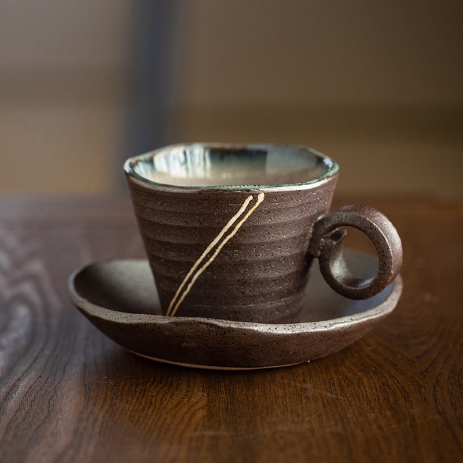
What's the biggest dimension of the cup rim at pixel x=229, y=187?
9.0 cm
